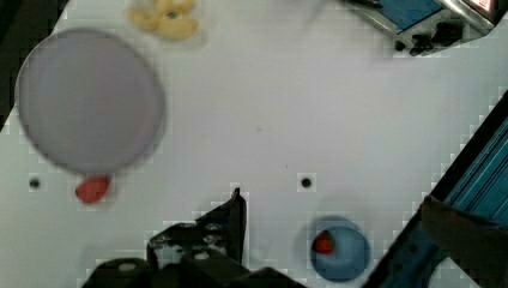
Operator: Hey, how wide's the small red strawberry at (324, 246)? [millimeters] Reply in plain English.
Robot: The width across the small red strawberry at (324, 246) works out to 28 millimeters.
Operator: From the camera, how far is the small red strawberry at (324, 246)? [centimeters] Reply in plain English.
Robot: The small red strawberry at (324, 246) is at a depth of 50.8 centimeters.
